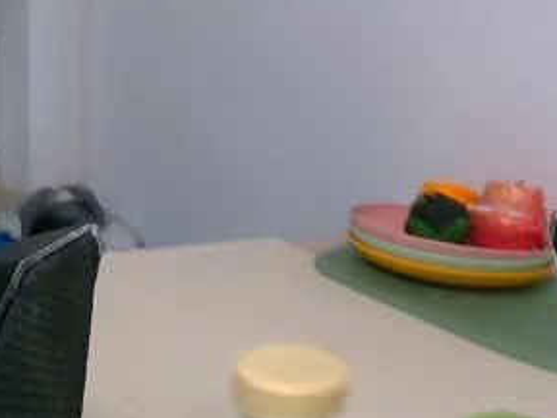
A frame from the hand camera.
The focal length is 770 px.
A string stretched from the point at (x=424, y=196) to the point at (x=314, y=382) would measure 511 millimeters.
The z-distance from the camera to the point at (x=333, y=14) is 921 millimeters.
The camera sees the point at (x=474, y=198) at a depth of 746 millimeters.
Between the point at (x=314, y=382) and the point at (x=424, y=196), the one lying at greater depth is the point at (x=424, y=196).
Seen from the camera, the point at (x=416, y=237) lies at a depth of 704 millimeters.
